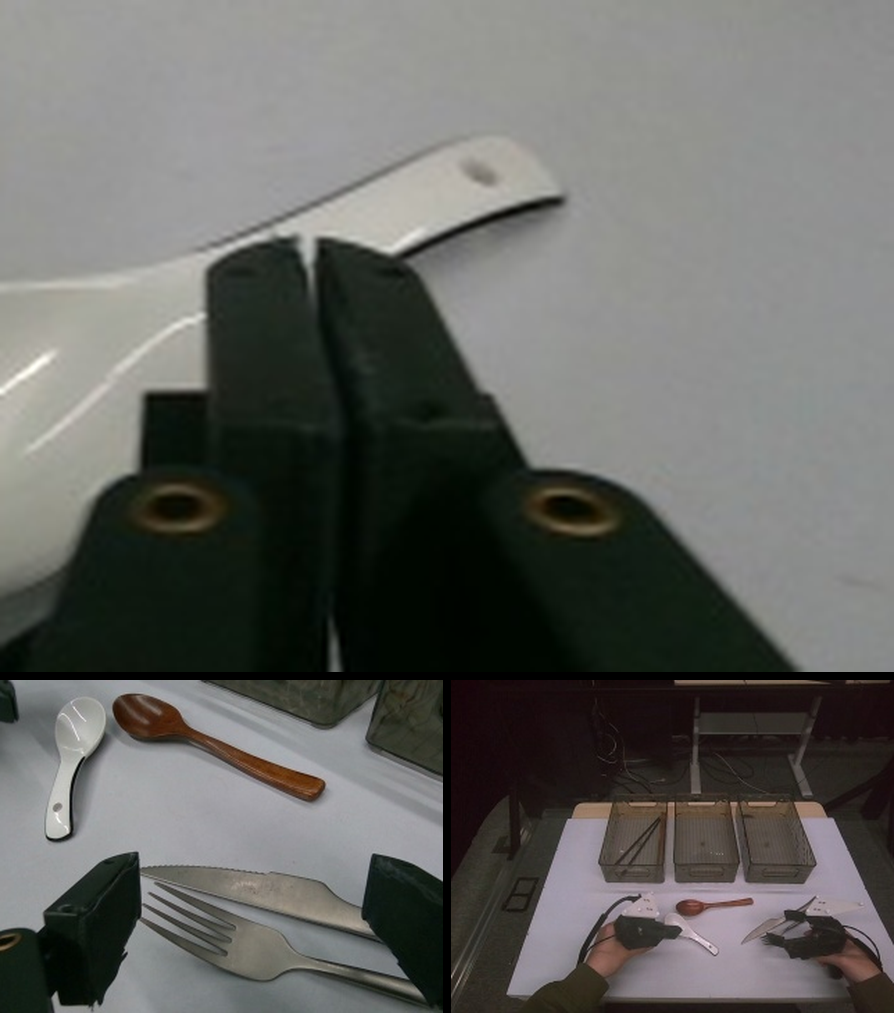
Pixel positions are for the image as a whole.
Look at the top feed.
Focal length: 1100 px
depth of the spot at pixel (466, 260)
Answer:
roughly 7.2 in
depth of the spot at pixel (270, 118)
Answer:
roughly 7.3 in
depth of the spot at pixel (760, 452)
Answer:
roughly 7.1 in
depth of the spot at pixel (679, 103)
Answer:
roughly 8.6 in
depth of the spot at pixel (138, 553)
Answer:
roughly 2.5 in
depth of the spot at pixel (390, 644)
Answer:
roughly 3.1 in
